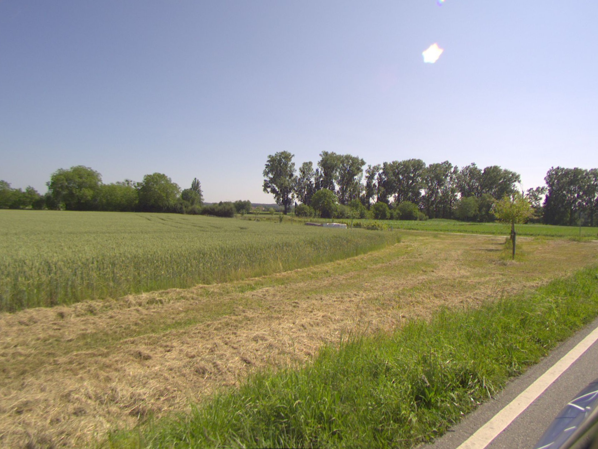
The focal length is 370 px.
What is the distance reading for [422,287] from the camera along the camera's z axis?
10.7 metres

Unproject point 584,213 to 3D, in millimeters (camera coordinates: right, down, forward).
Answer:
(26472, -1006, 35723)

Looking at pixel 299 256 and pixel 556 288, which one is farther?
pixel 299 256

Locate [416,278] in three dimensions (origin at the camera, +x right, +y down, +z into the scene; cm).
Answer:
(388, 170, 1248)

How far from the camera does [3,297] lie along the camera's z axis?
6833 mm

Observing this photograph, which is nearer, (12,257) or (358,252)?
(12,257)

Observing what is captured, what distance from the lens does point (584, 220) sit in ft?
117

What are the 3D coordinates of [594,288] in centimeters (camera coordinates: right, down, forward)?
(581, 120, 761)

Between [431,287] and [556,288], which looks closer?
[556,288]

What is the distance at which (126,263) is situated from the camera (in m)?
9.22

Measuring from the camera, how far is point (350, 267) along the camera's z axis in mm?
14528

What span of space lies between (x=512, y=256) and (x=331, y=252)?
1017 cm

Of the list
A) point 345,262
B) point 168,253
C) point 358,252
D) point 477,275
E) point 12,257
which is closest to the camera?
point 12,257

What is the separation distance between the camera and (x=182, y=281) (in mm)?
9649

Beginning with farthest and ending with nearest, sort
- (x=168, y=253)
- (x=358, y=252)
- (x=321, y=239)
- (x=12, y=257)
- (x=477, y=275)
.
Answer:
(x=358, y=252) → (x=321, y=239) → (x=477, y=275) → (x=168, y=253) → (x=12, y=257)

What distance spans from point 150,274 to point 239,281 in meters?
2.56

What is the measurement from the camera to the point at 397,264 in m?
16.0

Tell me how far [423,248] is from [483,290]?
14.9 meters

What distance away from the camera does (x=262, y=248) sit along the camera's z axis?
44.8ft

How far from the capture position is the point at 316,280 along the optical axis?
38.3 ft

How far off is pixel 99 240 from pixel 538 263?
67.0 feet

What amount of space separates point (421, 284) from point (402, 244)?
647 inches

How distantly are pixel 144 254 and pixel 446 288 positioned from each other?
27.9ft
